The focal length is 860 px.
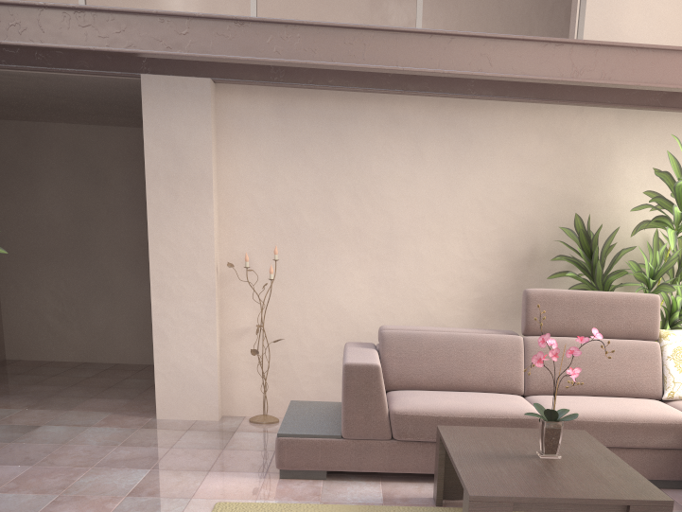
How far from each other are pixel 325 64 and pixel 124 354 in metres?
4.17

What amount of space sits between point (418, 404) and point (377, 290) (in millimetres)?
1651

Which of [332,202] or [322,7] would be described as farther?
[322,7]

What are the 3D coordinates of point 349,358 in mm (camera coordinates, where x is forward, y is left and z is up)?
(4355, -36, -492)

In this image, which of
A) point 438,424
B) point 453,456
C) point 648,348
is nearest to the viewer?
point 453,456

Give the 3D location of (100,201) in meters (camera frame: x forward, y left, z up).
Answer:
(8.26, 2.10, 0.42)

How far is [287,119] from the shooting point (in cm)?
582

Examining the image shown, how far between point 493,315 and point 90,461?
2752 millimetres

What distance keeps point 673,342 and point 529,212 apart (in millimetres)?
1393

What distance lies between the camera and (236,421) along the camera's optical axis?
565 cm

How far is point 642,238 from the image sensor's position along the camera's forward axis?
5.79m

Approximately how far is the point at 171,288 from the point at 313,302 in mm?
893

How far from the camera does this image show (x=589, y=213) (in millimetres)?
5794

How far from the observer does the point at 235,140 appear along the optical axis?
5.83 metres

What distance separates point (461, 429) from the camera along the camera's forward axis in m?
3.85

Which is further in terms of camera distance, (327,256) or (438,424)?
(327,256)

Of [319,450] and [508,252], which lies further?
[508,252]

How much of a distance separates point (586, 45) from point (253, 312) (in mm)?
2518

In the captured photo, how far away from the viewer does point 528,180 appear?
19.0 ft

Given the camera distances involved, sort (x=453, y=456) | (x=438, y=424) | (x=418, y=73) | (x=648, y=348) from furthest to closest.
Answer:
1. (x=418, y=73)
2. (x=648, y=348)
3. (x=438, y=424)
4. (x=453, y=456)

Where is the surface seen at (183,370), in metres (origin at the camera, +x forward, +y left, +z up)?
(5.66, 1.02, -0.72)

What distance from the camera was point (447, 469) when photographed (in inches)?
153

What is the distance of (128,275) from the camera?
8.26 meters
